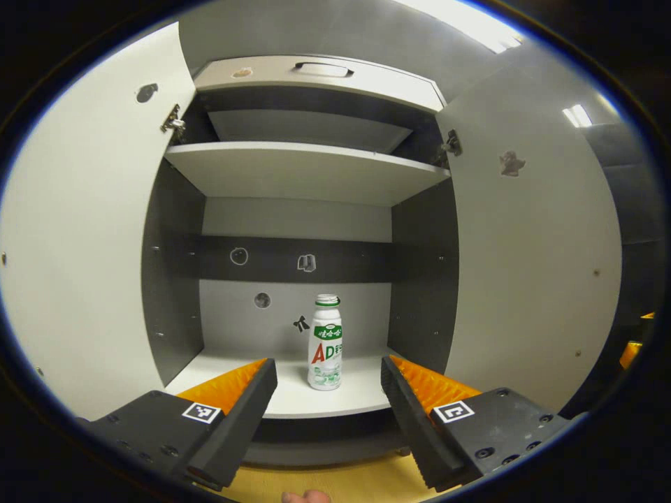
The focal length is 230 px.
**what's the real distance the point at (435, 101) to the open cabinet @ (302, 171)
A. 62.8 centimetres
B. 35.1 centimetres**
B

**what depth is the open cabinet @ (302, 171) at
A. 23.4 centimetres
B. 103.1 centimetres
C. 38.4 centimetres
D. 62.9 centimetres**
C

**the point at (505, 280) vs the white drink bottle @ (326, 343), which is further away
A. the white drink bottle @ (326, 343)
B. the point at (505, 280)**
A

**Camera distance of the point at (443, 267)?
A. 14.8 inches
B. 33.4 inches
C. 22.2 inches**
A

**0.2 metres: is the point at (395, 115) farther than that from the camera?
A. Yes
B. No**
A

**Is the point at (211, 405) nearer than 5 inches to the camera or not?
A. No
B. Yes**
B

